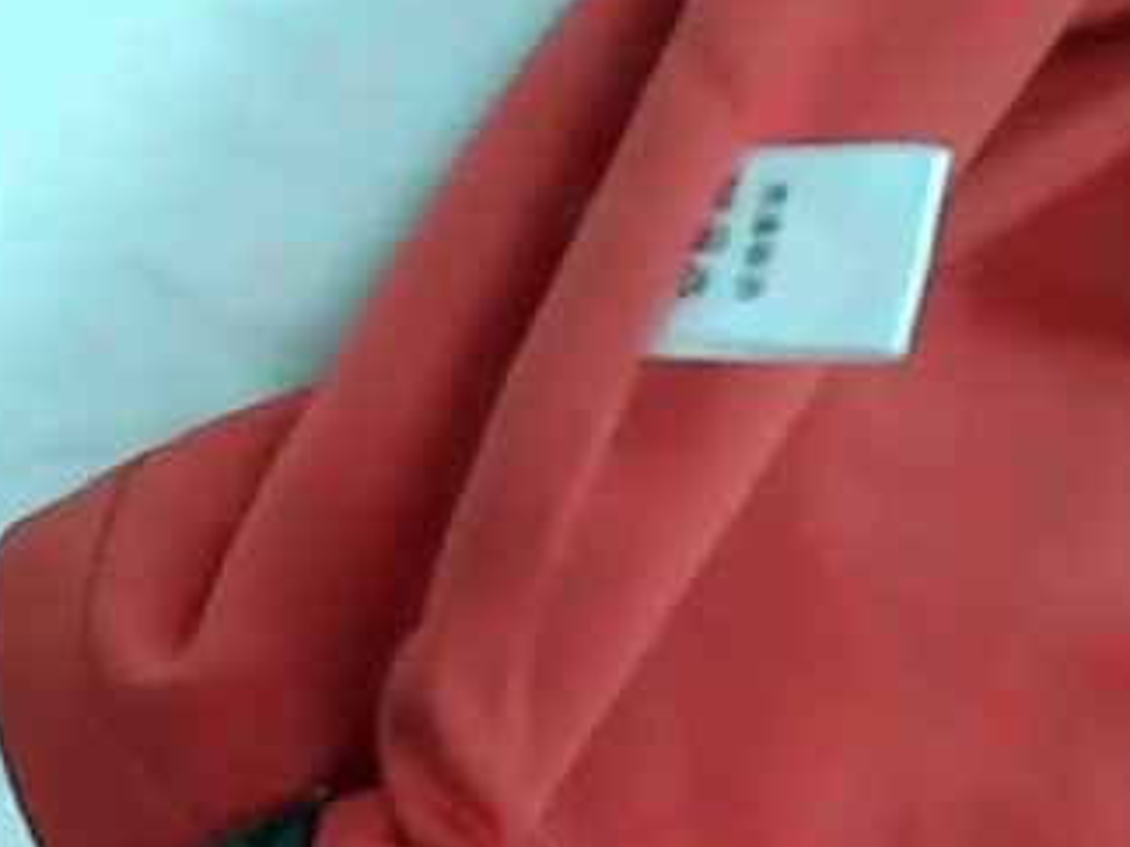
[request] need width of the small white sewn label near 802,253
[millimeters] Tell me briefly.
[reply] To grasp the small white sewn label near 802,253, the gripper must open about 19 millimeters.
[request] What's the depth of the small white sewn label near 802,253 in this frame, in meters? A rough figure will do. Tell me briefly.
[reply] The z-distance from the camera to the small white sewn label near 802,253 is 0.13 meters.
